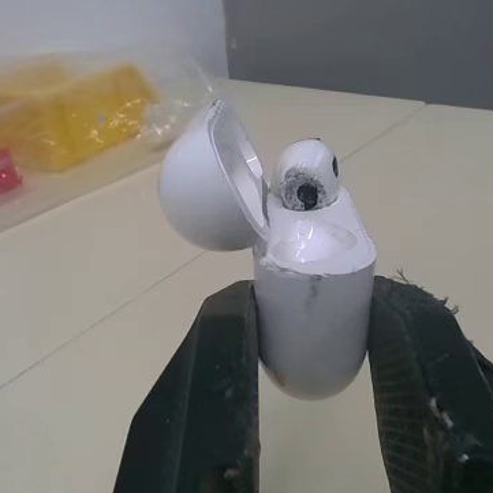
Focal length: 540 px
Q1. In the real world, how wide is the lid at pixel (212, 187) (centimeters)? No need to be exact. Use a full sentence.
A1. In reality, the lid at pixel (212, 187) is 2 cm wide.

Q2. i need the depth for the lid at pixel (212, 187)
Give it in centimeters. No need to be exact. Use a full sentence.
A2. In this image, the depth of the lid at pixel (212, 187) is roughly 8 cm.

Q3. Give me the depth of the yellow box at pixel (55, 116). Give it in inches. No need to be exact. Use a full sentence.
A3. The distance between the lens and the yellow box at pixel (55, 116) is 18 in.

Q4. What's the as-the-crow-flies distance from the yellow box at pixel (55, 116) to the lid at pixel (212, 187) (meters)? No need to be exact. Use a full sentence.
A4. distance from the yellow box at pixel (55, 116) to the lid at pixel (212, 187) is roughly 0.44 m

